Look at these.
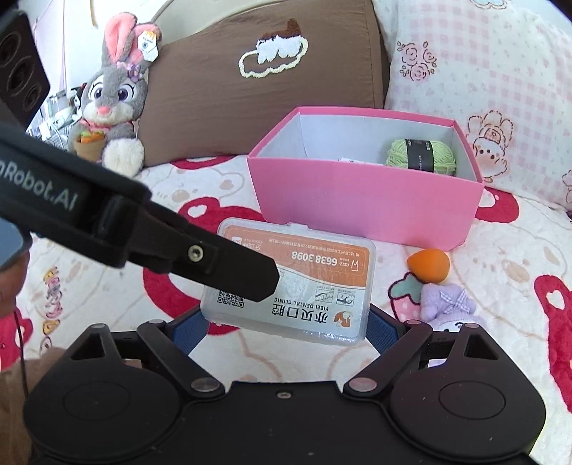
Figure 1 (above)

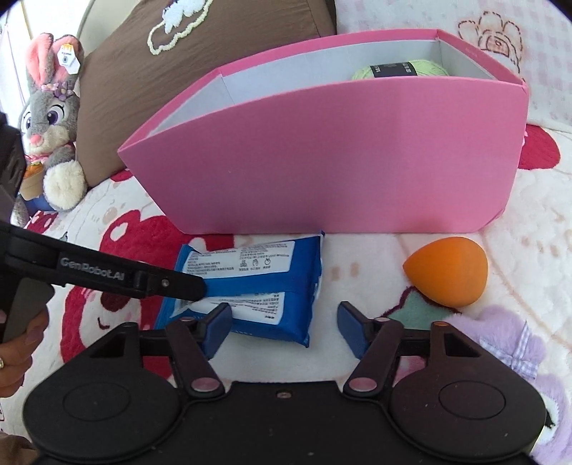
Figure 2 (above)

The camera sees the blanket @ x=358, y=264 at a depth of 174 millimetres.
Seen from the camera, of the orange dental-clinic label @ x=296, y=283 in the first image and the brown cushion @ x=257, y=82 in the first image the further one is the brown cushion.
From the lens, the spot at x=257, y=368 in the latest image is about 148 millimetres away.
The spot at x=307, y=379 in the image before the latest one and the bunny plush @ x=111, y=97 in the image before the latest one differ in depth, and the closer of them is the spot at x=307, y=379 in the image before the latest one.
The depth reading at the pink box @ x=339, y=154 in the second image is 138 millimetres.
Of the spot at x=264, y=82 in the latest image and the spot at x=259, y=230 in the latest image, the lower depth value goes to the spot at x=259, y=230 in the latest image.
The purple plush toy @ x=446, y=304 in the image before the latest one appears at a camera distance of 219 millimetres.
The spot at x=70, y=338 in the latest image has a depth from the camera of 208 millimetres.
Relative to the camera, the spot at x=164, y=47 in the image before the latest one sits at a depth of 542 millimetres.
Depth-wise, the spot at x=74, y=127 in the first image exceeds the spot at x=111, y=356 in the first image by 448 millimetres.
